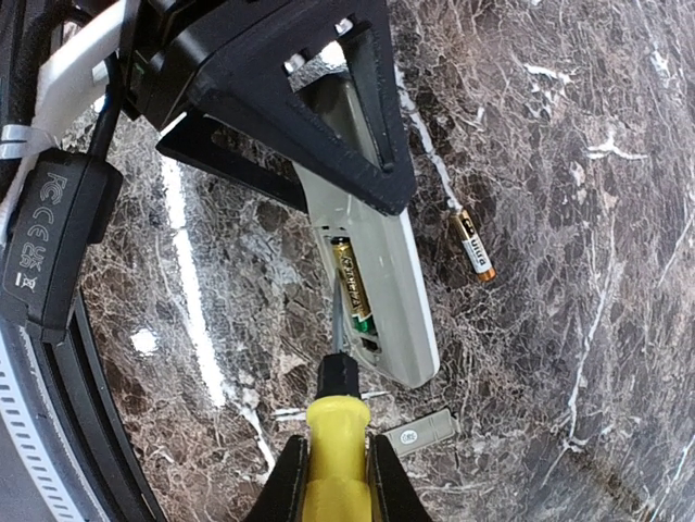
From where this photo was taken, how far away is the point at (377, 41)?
9.7 centimetres

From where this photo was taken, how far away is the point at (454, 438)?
23.0 centimetres

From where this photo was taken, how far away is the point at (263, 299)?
20.5 centimetres

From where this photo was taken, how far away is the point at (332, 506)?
6.3 centimetres

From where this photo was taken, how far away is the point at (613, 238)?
21.9 centimetres

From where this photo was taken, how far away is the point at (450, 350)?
21.9 centimetres

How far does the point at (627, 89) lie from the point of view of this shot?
20.4 centimetres

